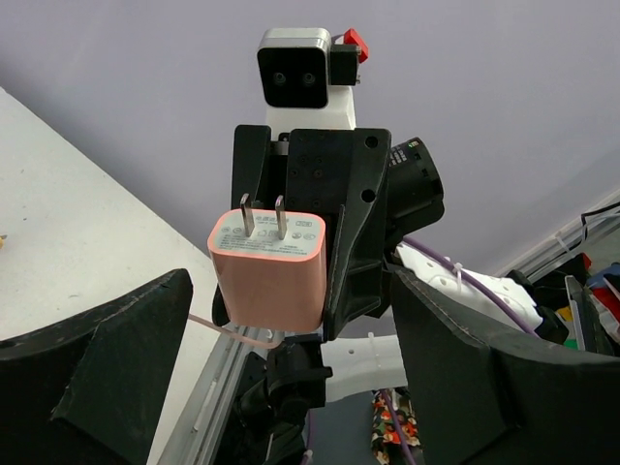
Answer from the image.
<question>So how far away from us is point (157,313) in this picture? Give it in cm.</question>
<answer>11.9</answer>
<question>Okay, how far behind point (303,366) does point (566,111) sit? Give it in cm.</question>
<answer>12.9</answer>
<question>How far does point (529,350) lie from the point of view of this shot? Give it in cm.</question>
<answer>7.1</answer>
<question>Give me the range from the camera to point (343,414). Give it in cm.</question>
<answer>66.8</answer>
